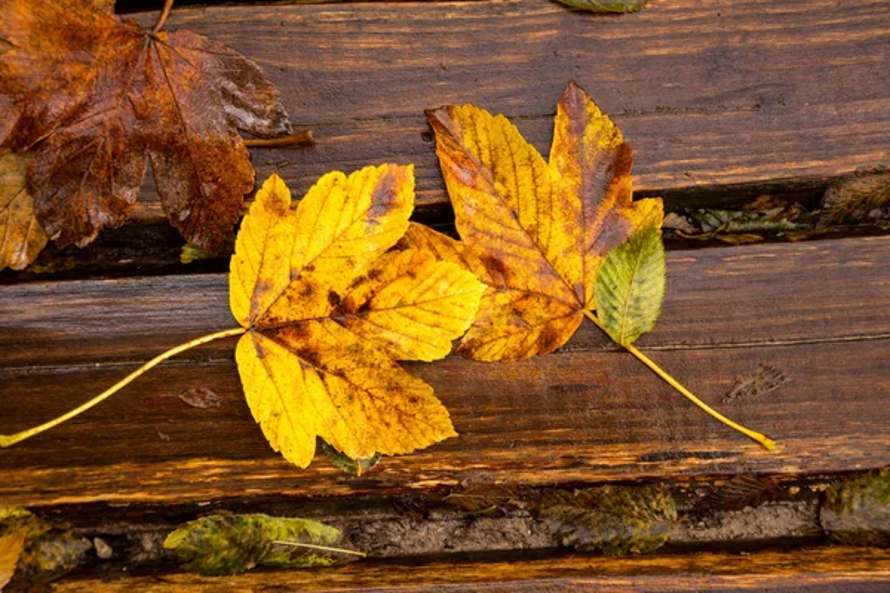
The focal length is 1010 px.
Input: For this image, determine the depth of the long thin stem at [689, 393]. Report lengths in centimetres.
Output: 44.4 centimeters
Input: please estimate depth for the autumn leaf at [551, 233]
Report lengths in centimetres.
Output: 41.9 centimeters
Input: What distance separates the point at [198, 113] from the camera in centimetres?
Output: 41.4 centimeters
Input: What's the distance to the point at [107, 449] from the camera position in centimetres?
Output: 45.7 centimeters
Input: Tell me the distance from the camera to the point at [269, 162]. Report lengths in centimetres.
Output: 44.4 centimeters
